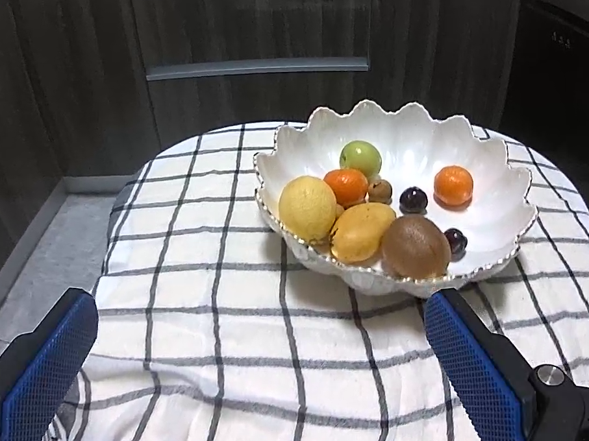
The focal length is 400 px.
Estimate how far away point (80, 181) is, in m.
1.26
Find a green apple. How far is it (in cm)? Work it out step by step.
Location: (360, 157)
Opposite edges: (342, 148), (380, 167)
Size in the image = sqrt((380 - 342)^2 + (167 - 148)^2) = 42 px
Real size ≈ 4.8 cm
Depth = focal length * real size / size in the image = 400 * 4.8 / 42 = 45.7 cm
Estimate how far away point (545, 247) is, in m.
0.35
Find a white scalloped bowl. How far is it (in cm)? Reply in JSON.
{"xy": [493, 153], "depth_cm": 39.8}
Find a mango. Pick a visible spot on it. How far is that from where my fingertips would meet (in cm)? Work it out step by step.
Where the fingertips would meet: pixel (260, 282), depth ≈ 13.1 cm
Mango: pixel (362, 232), depth ≈ 34.3 cm
Ahead = object depth - fingertip depth = 34.3 - 13.1 = 21.2 cm
Right of the fingertips ≈ 8.9 cm
Down from the fingertips ≈ 1.3 cm
Distance = sqrt(ahead^2 + right^2 + down^2) = sqrt(21.2^2 + 8.9^2 + 1.3^2) = 23.0 cm
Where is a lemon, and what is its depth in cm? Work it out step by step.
Location: (306, 208)
Opposite edges: (279, 194), (335, 221)
Size in the image = sqrt((335 - 279)^2 + (221 - 194)^2) = 62 px
Real size ≈ 5.5 cm
Depth = focal length * real size / size in the image = 400 * 5.5 / 62 = 35.5 cm
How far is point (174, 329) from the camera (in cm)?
31.8
